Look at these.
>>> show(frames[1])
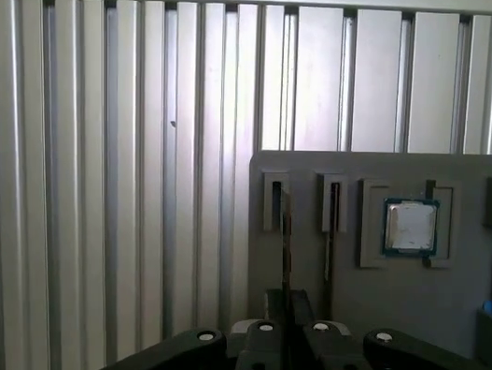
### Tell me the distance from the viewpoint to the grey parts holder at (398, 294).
0.245 metres

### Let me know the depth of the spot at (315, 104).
0.248 metres

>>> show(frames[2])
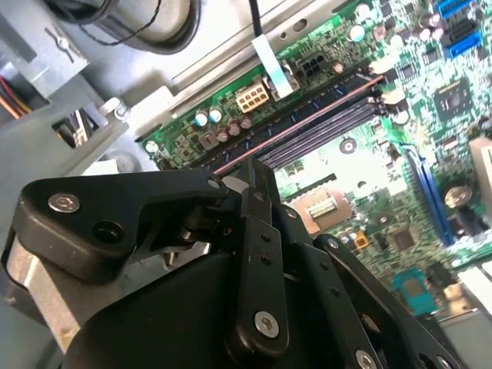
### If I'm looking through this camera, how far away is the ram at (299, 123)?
0.173 metres

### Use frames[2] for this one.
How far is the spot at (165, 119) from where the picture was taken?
0.213 metres

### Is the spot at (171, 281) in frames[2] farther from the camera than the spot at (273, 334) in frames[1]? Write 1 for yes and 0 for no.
0

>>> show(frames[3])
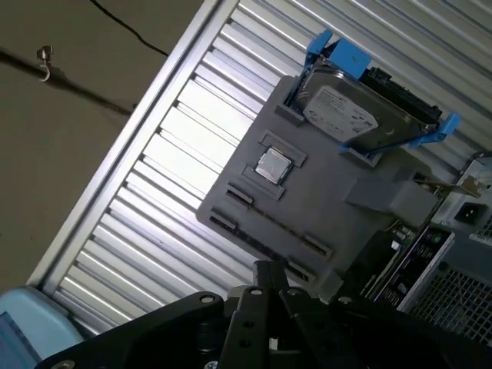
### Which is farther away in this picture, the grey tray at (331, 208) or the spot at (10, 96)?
The spot at (10, 96)

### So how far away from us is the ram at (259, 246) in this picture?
0.368 metres

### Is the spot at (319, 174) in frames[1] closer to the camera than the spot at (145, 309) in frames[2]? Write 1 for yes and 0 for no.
0

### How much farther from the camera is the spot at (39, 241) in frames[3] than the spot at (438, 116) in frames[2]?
0.997 metres

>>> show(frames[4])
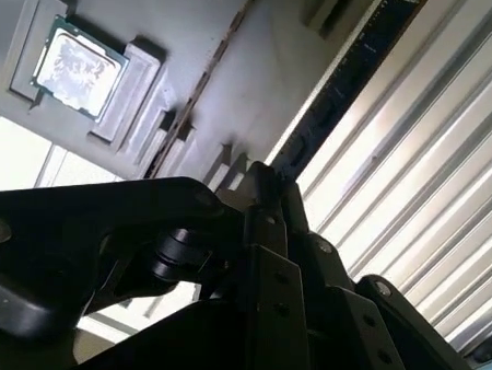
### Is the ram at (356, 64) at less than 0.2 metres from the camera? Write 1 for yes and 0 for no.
1

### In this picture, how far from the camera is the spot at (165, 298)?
0.299 metres

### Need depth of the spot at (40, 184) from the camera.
0.260 metres

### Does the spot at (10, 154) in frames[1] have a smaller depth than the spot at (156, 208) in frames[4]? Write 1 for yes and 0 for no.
0

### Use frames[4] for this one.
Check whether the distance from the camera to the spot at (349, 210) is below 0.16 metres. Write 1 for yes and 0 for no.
0

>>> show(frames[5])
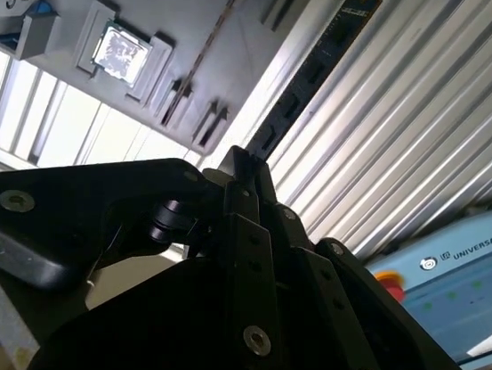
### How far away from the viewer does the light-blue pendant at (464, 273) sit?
0.372 metres

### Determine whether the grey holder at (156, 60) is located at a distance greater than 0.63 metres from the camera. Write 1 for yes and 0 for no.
0

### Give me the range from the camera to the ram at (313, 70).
0.136 metres

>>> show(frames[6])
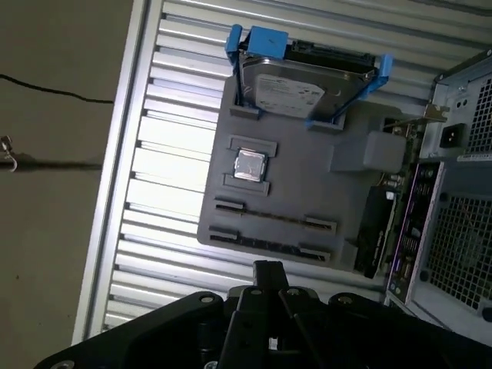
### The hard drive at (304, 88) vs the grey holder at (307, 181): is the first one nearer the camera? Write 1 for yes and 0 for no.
1

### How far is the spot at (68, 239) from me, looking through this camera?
1.203 metres

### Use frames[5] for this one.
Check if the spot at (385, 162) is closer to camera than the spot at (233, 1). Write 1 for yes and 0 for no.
0

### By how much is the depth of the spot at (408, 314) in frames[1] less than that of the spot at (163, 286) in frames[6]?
0.136 metres

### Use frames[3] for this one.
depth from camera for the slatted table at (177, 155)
0.373 metres

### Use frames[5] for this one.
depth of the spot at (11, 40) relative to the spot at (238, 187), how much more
0.121 metres

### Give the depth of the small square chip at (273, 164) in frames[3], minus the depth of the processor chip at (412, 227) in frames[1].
0.121 metres

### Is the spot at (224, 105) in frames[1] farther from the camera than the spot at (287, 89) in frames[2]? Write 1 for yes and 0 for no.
1

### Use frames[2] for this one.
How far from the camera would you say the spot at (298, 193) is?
0.235 metres

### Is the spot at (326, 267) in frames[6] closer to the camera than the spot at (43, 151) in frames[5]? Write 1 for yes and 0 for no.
0

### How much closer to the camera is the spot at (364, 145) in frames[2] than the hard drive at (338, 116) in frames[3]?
0.071 metres

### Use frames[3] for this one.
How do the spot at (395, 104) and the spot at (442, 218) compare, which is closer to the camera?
The spot at (395, 104)

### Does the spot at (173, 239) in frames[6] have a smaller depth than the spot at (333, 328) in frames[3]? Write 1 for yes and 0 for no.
0

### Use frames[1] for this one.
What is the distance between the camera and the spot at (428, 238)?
0.233 metres

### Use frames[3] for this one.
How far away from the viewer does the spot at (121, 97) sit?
1.162 metres

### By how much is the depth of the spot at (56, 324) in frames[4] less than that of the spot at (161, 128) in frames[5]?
0.219 metres

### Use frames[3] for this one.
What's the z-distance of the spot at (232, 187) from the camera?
0.343 metres

